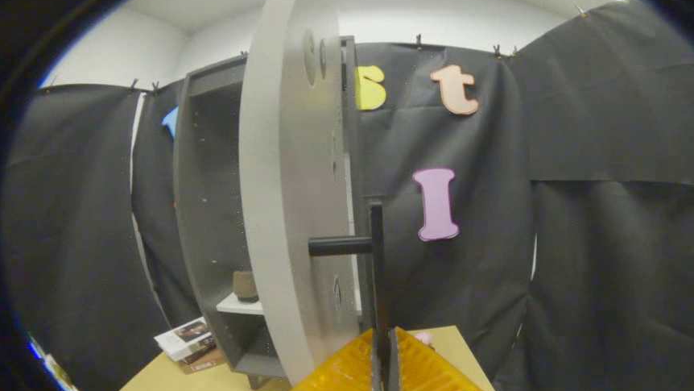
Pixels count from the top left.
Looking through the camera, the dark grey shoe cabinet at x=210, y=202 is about 57.9 cm away.
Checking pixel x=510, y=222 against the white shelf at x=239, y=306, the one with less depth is the white shelf at x=239, y=306.
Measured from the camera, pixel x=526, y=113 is 89.3 cm away.
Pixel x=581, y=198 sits 62.9 cm from the camera.
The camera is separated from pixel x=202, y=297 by 47.9 cm.
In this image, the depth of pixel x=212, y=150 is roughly 58.9 cm.
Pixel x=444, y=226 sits 98.3 cm from the camera.
